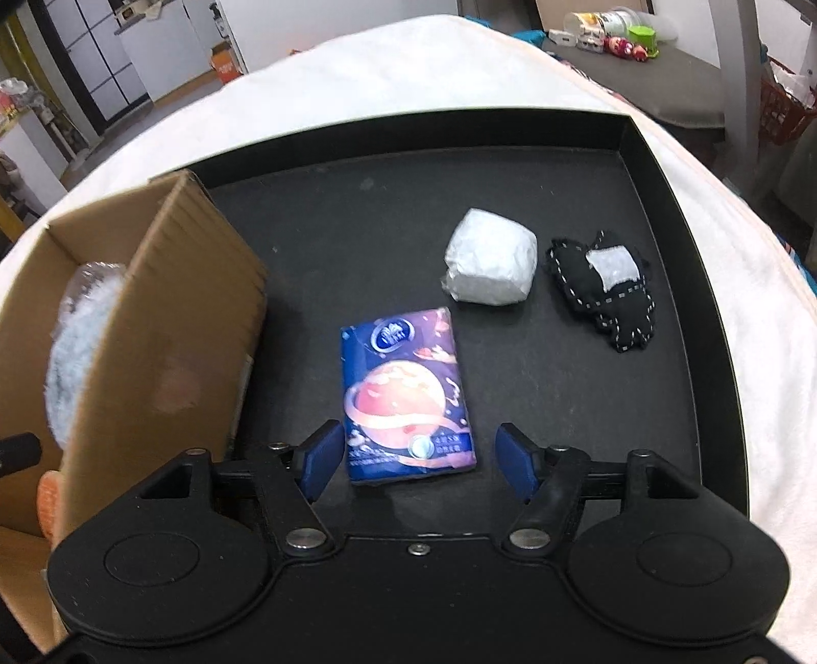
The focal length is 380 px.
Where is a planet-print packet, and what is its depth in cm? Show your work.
Pixel: (404, 404)
Edges: (344, 405), (461, 388)
Apparent size = √((461 − 344)² + (405 − 388)²) = 118 px
Actual size ≈ 4.8 cm
Depth = focal length × actual size ÷ apparent size = 380 × 4.8 ÷ 118 = 15.5 cm
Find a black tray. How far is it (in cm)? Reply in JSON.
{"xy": [350, 213], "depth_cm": 22.7}
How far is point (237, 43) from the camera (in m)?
0.942
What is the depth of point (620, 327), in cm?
16.1
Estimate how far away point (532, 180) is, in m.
0.217
